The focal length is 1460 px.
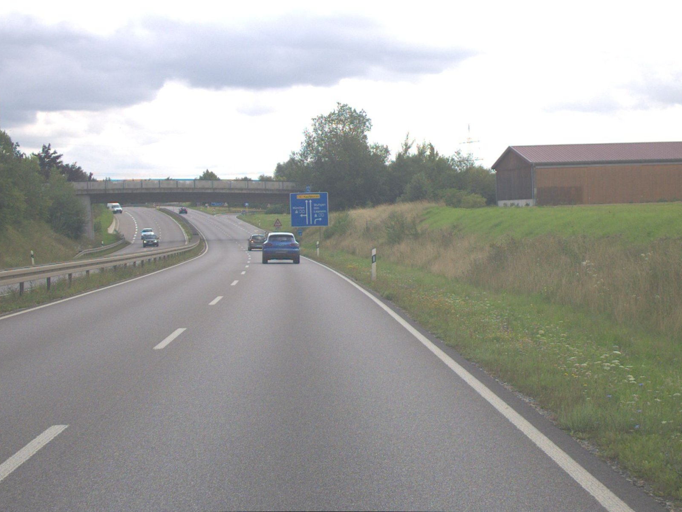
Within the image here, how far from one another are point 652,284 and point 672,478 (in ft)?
57.8

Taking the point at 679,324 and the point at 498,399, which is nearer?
the point at 498,399

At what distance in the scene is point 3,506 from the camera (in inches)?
322

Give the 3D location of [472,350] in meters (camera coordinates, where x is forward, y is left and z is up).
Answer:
(18.94, -1.69, -1.21)

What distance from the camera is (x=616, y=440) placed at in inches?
420

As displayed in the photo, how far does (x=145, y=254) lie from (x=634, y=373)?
42327mm

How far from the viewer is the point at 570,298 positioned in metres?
30.8

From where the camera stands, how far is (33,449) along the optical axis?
33.6ft

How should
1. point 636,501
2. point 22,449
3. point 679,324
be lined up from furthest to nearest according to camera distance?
1. point 679,324
2. point 22,449
3. point 636,501

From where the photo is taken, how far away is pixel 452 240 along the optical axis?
213 ft

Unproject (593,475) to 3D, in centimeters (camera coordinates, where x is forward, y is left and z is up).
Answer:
(928, -160, -138)

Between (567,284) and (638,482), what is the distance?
2311cm

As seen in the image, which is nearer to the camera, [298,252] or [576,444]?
[576,444]

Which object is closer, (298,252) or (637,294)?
(637,294)

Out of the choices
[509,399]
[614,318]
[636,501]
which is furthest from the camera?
[614,318]

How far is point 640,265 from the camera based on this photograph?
3091 centimetres

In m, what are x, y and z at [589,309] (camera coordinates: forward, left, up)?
(28.30, -4.81, -1.02)

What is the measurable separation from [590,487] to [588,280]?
2310cm

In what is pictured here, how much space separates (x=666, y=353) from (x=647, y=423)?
862 cm

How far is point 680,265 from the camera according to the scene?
26.3 m

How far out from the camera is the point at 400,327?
922 inches

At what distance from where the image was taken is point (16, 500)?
328 inches

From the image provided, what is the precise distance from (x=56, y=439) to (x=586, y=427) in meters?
4.01
